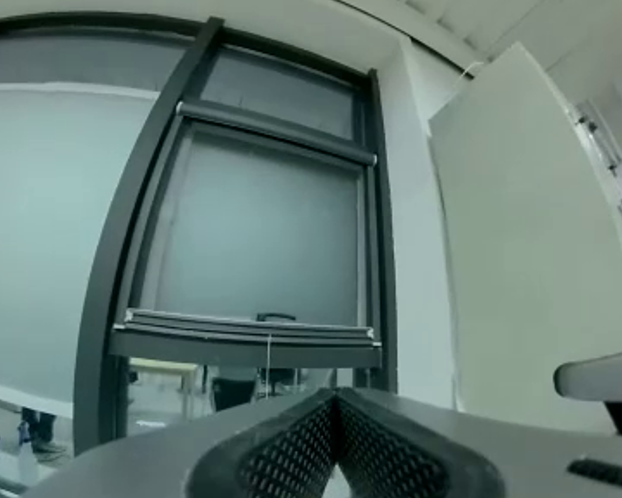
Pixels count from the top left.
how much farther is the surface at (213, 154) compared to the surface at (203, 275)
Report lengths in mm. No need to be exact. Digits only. 159
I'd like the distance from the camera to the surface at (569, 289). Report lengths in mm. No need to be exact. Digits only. 352
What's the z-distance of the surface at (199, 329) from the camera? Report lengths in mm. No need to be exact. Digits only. 705
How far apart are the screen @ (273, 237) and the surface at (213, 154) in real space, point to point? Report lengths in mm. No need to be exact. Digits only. 418
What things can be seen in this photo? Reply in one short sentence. There is a dark-framed window with a blind, a white wall, a pale panel, a chair, a table and a black gripper.
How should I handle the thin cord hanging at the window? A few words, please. Pull it gently, without jerking.
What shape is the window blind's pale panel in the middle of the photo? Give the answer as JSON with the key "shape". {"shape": "rectangular"}
